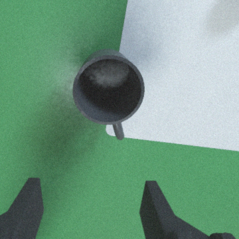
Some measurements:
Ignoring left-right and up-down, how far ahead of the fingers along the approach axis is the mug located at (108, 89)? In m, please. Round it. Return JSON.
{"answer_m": 0.16}

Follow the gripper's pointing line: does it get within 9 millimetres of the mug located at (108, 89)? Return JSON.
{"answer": false}

